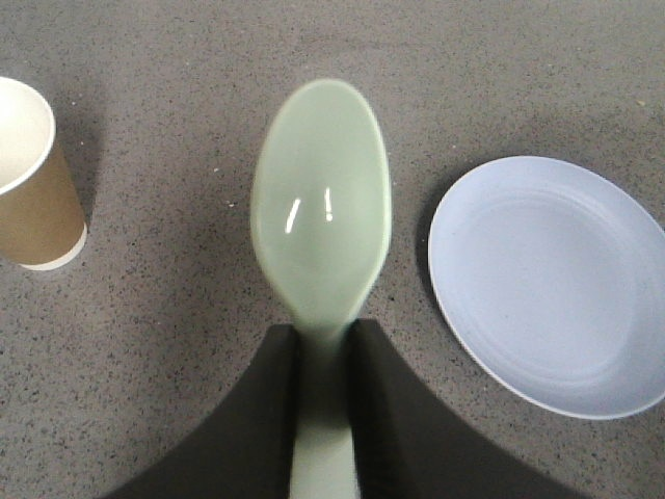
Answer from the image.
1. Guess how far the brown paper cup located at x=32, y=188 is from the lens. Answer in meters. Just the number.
0.295
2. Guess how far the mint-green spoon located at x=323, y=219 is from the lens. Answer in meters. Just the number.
0.122
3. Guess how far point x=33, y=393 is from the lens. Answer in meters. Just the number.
0.349
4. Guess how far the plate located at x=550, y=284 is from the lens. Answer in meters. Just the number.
0.429
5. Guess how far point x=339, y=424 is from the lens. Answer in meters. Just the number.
0.115
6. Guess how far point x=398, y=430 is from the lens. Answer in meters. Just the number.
0.074
